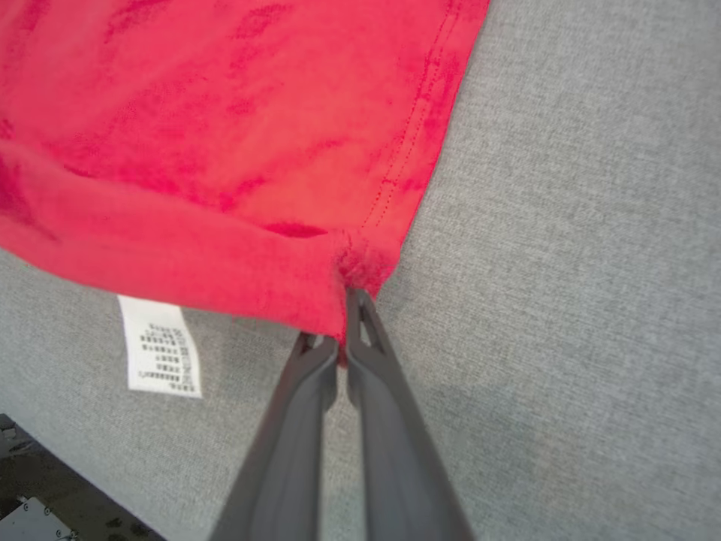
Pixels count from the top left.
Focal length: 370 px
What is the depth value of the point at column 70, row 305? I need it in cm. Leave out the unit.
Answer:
17.3
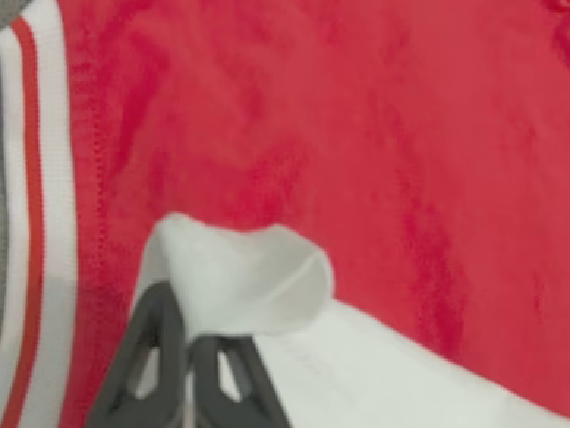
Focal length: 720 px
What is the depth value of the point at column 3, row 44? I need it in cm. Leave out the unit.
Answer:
13.1
